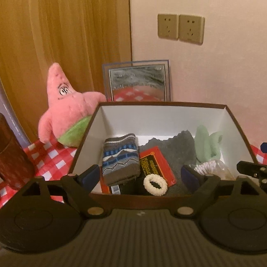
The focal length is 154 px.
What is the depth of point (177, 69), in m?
0.495
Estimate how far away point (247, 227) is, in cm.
4.1
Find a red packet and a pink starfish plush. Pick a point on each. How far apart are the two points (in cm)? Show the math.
Red packet: pixel (157, 166), depth ≈ 33.6 cm
Pink starfish plush: pixel (68, 115), depth ≈ 36.0 cm
Offset in the image plane ≈ 25.0 cm
Depth offset = 36.0 − 33.6 = 2.4 cm
Distance = √(offset in the image plane² + depth offset²) = √(25.0² + 2.4²) = 25.1 cm
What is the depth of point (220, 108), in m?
0.364
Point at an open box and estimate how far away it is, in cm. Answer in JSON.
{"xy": [237, 127], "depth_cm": 30.5}
